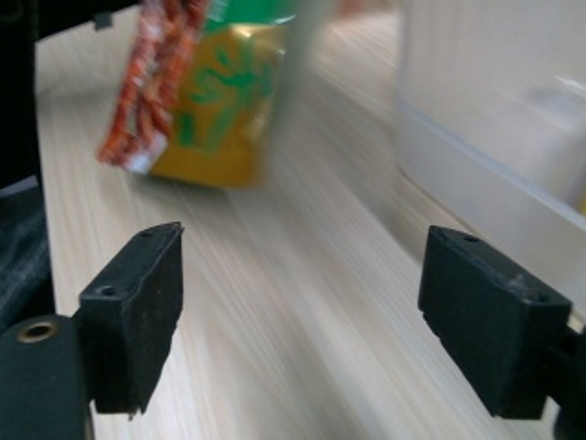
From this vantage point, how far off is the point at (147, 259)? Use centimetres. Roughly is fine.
8
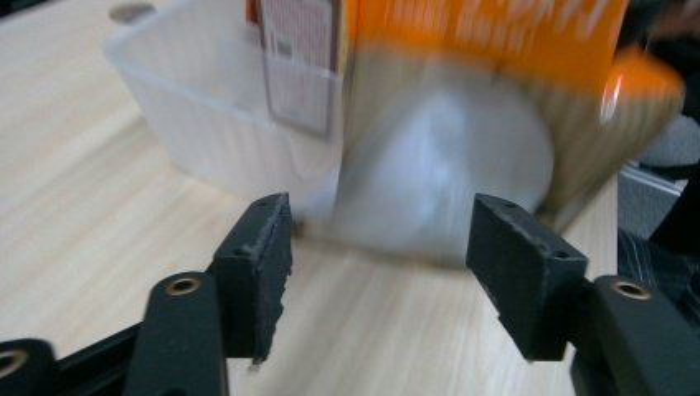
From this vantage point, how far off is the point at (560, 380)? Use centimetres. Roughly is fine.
20
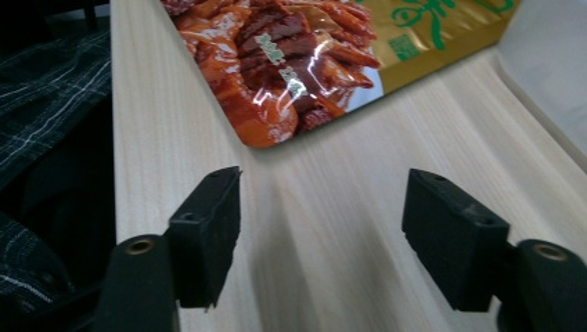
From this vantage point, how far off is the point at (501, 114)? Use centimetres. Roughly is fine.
15
